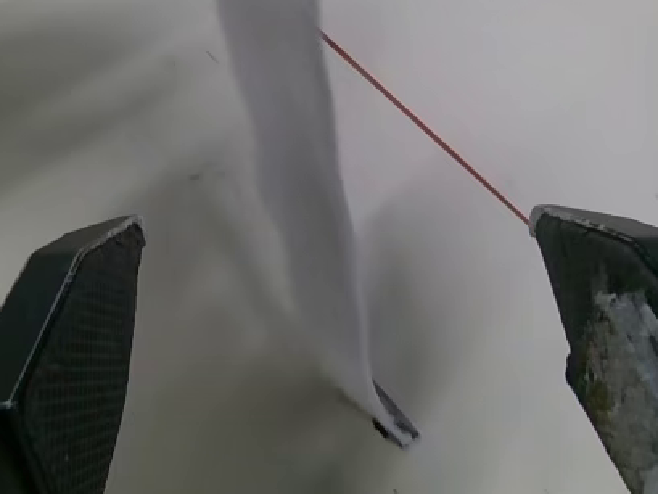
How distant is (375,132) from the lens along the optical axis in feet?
0.599

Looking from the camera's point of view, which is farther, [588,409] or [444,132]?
[444,132]

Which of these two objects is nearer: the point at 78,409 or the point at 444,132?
the point at 78,409

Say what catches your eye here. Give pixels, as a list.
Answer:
- white strap (277, 94)

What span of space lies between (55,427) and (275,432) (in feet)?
0.231

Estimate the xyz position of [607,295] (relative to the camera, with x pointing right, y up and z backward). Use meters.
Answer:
(0.035, -0.006, -0.083)

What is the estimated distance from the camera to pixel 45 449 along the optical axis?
0.207 feet

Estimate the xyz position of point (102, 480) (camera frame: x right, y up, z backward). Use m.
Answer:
(-0.029, -0.030, -0.079)

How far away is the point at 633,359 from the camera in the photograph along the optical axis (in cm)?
7.8

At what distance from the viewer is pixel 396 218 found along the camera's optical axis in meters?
0.171

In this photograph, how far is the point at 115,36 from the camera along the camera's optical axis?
0.157m

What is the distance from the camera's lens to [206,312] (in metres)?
0.135

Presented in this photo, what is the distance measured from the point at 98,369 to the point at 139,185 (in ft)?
0.239

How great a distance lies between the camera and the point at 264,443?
128 mm

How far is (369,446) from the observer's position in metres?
0.139

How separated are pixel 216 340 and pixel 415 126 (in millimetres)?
95

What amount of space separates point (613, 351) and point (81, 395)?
65 millimetres

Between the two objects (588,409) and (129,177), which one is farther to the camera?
(129,177)
